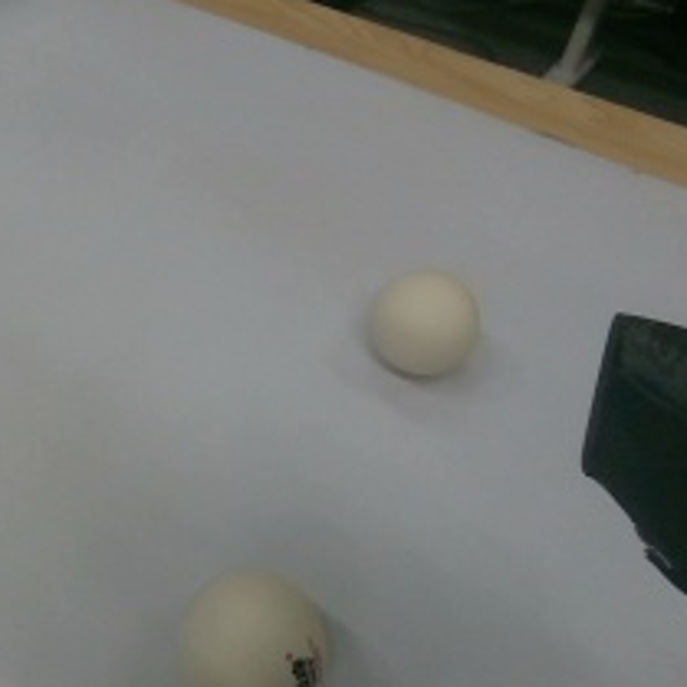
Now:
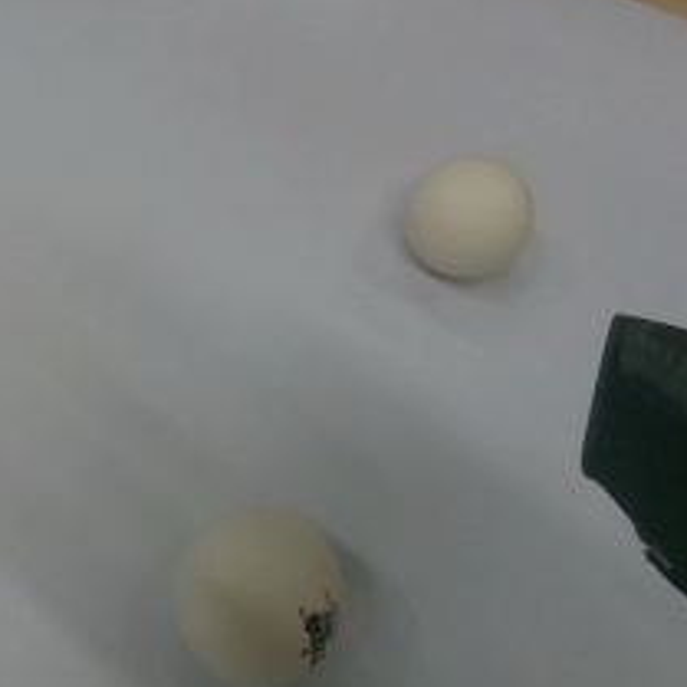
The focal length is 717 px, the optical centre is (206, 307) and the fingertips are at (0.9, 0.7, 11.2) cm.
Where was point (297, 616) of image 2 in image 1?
[284, 661]
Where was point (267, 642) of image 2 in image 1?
out of view
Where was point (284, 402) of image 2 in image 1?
[266, 483]
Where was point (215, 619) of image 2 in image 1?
[202, 669]
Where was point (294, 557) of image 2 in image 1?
[278, 608]
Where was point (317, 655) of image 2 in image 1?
out of view
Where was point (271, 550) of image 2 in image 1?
[256, 603]
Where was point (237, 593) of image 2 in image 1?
[224, 641]
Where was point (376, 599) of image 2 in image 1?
[358, 660]
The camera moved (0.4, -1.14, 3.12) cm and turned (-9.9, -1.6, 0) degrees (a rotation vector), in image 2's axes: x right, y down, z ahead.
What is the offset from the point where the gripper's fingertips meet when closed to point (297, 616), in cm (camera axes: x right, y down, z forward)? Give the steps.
In image 1: (284, 661)
Lens distortion: small
With the camera's turn undone = (284, 661) rotated by (9.9, 1.6, 0) degrees = (299, 519)
Disparity in y = 519 - 616 = -97 px
Pixels from centre = 519 - 307 = 212 px
Depth = (focal length * move down - pixels from centre * move ahead) / disparity = (717 * (-1.14) - 212 * 3.12) / (-97) = (-817.38 - 661.44) / (-97) = -1478.82 / (-97) = 15.2 cm
Right of the camera = (x - centre x) * depth / focal length = (297 - 206) * 15.2 / 717 = 1.9 cm
Down from the camera = (y - centre y) * depth / focal length = (616 - 307) * 15.2 / 717 = 6.6 cm
From the fingertips = (right, down, depth) - fingertips = (1.9, 6.6, 15.2) - (0.9, 0.7, 11.2) = (1.0, 5.9, 4.0) cm
Between the fingers? no
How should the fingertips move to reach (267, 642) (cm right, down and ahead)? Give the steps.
In image 1: out of view, so can't triangulate
Depth ~ 15.4 cm
Right of the camera = (x - centre x) * depth / focal length = (267 - 206) * 15.4 / 717 = 1.3 cm
Down from the camera = (y - centre y) * depth / focal length = (642 - 307) * 15.4 / 717 = 7.2 cm
From the fingertips = (right, down, depth) - fingertips = (1.3, 7.2, 15.4) - (0.9, 0.7, 11.2) = (0.4, 6.5, 4.2) cm
Between the fingers? no
